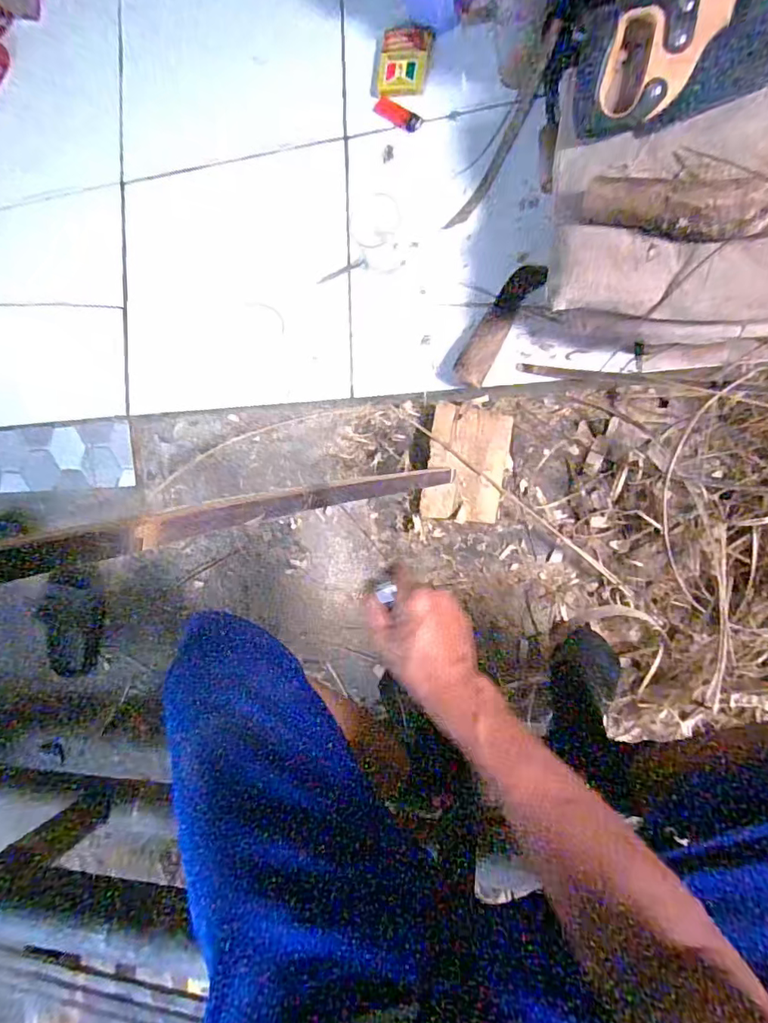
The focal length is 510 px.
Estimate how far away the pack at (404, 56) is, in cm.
74.5
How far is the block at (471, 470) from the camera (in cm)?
76.0
